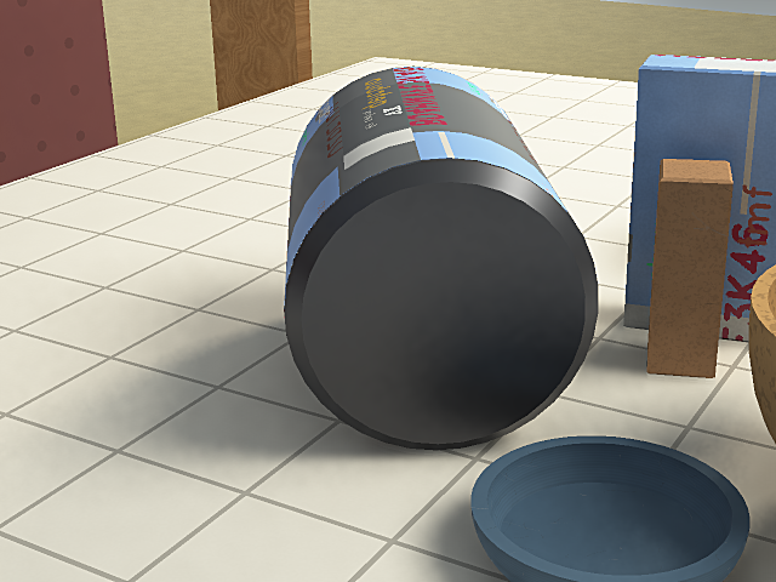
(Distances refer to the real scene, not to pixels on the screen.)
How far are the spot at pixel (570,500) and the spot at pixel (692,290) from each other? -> Roughly 80 millimetres
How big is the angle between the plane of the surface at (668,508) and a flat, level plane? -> Roughly 0 deg
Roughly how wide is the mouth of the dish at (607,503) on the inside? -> Roughly 50 millimetres
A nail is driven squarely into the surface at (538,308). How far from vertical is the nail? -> Roughly 90 deg
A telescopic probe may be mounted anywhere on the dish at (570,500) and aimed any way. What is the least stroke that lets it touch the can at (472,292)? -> Roughly 13 millimetres
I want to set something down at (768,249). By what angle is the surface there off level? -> Roughly 90 deg
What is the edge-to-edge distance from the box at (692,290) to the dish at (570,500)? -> Roughly 58 millimetres
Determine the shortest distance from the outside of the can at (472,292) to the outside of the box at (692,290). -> Roughly 23 millimetres
